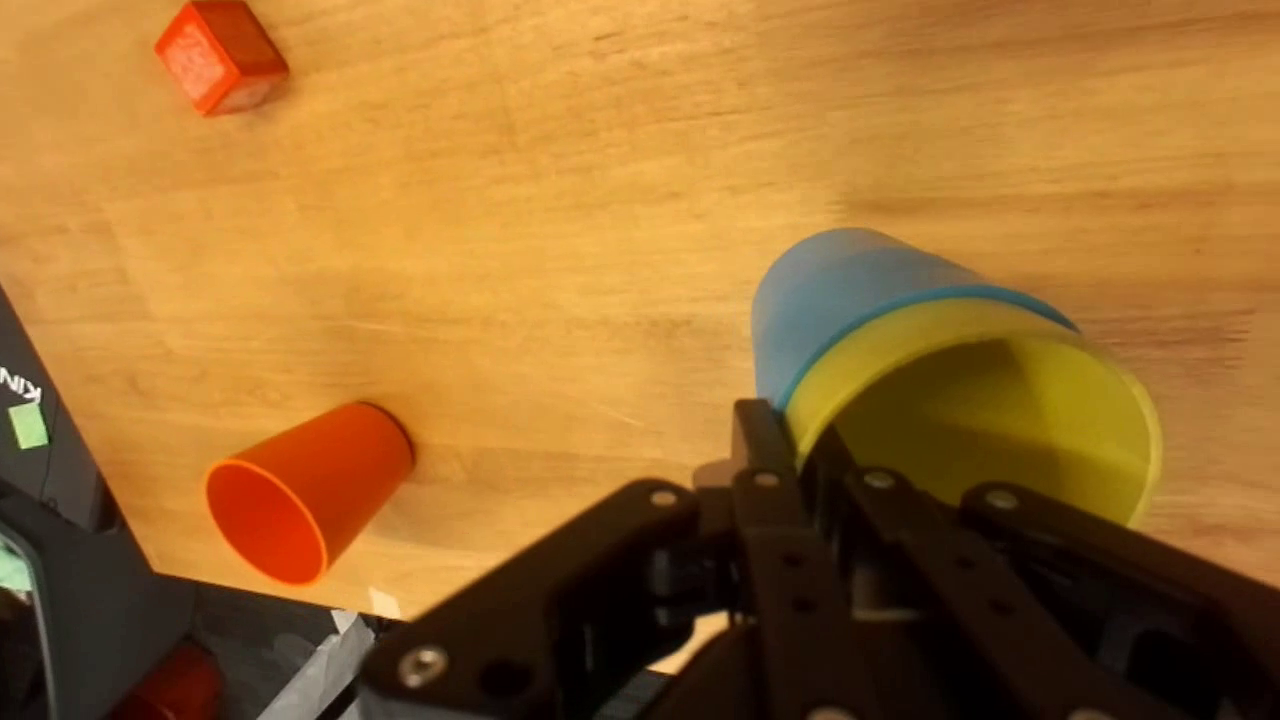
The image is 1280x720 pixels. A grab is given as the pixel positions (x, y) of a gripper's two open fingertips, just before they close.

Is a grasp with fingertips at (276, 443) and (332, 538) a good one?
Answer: No

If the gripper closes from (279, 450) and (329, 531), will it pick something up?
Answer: No

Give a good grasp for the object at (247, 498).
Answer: [[251, 425], [364, 555]]

